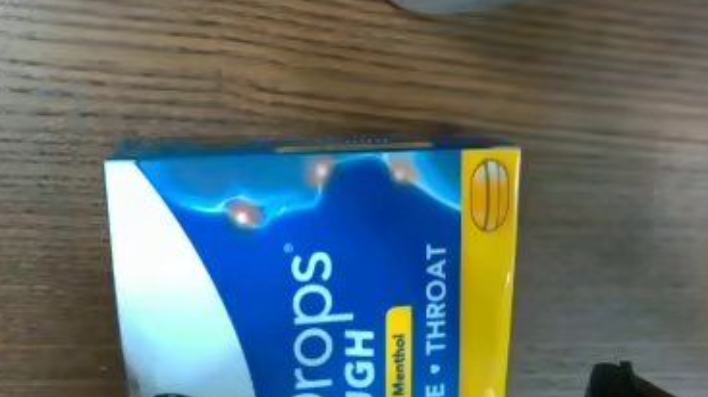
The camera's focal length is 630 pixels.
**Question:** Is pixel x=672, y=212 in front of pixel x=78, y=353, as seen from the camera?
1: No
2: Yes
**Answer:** 1

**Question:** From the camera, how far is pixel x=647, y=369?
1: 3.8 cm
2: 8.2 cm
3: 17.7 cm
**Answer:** 3

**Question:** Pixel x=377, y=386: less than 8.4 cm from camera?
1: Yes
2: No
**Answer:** 2

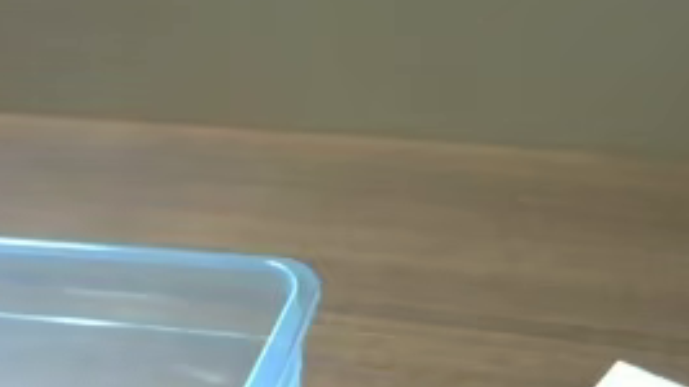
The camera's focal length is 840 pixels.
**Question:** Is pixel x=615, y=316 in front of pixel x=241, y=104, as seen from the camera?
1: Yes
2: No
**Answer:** 1

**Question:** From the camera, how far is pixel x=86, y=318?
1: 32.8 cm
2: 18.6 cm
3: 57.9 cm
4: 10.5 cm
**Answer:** 1

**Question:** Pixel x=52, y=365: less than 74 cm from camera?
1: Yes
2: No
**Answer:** 1

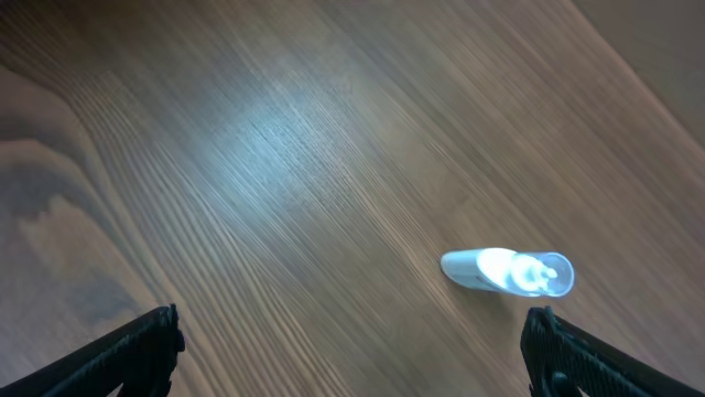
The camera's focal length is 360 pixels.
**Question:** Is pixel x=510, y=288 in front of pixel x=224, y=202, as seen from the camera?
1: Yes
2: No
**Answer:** 1

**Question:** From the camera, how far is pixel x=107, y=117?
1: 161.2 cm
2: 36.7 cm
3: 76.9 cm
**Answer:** 2

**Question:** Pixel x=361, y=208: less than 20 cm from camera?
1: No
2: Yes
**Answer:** 1

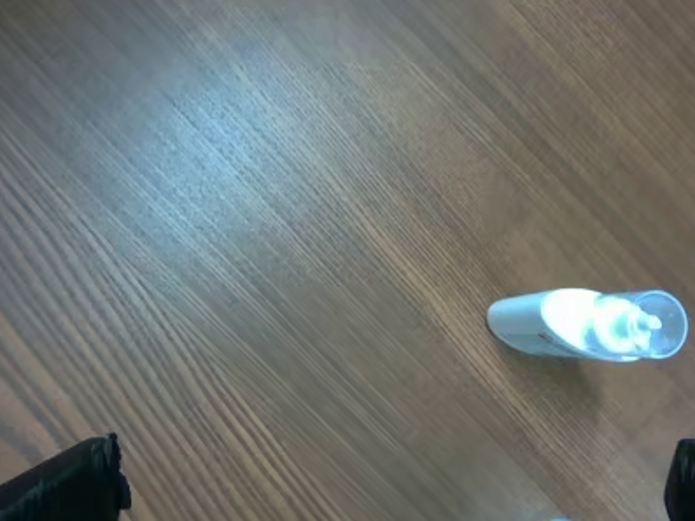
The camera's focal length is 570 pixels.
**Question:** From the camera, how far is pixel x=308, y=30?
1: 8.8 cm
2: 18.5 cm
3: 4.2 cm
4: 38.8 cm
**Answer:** 4

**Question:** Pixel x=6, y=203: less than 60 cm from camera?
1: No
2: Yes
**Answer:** 2

